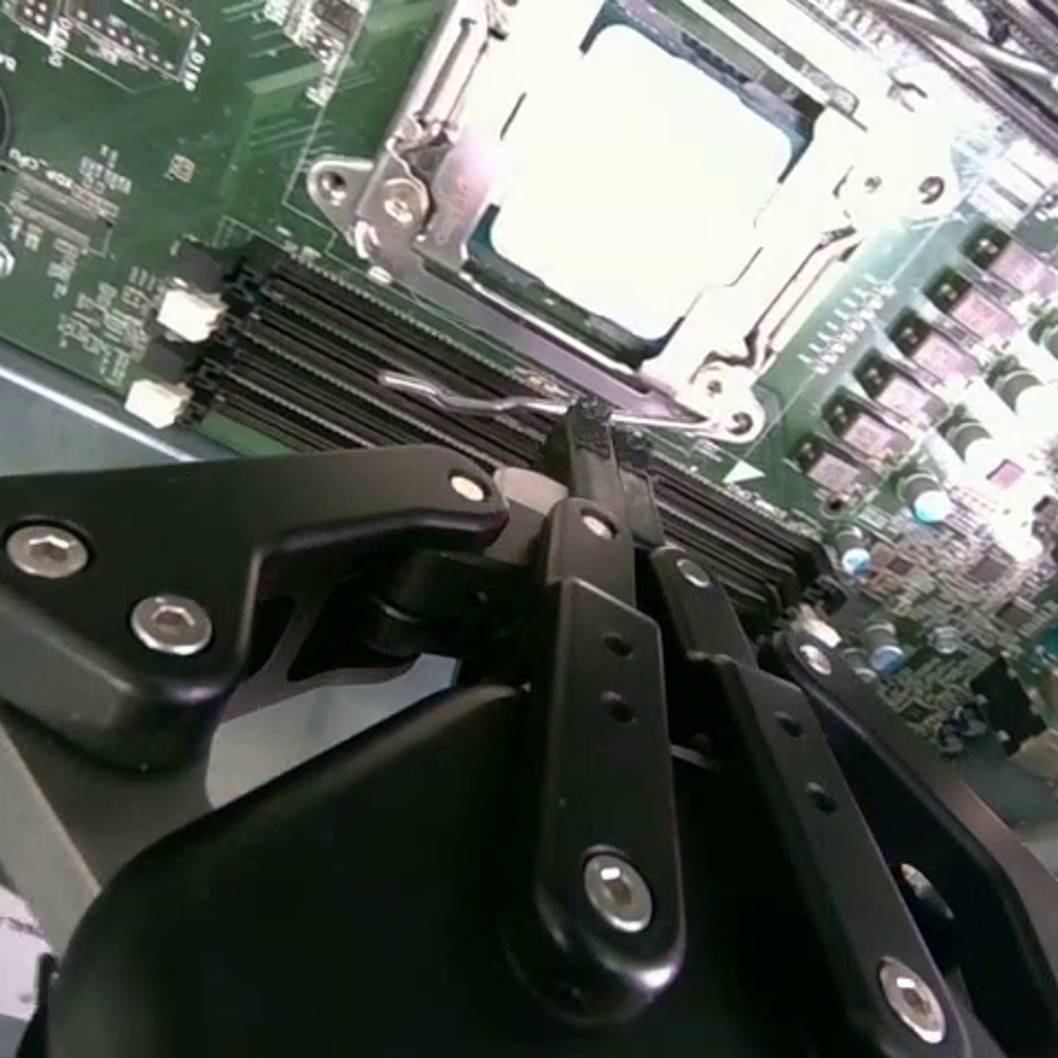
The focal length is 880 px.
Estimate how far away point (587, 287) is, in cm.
16.2
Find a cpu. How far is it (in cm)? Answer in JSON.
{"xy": [644, 181], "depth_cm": 15.1}
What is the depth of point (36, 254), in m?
0.17
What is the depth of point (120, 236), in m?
0.17
